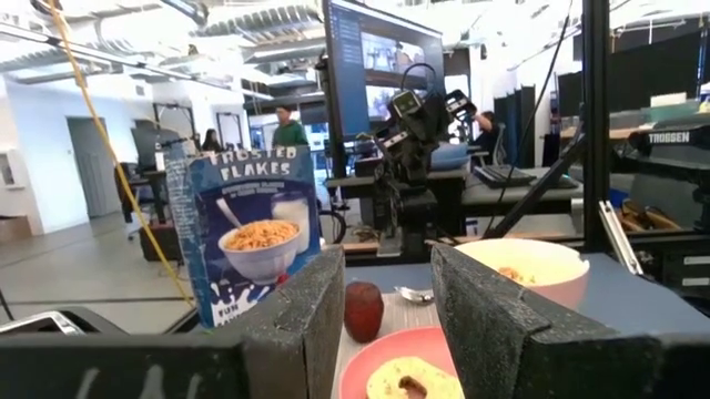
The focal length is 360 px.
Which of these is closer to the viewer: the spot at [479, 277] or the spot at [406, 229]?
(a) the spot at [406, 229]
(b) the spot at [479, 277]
b
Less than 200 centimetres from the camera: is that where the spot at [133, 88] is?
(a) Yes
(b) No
b
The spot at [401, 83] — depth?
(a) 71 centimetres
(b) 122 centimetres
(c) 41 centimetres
b
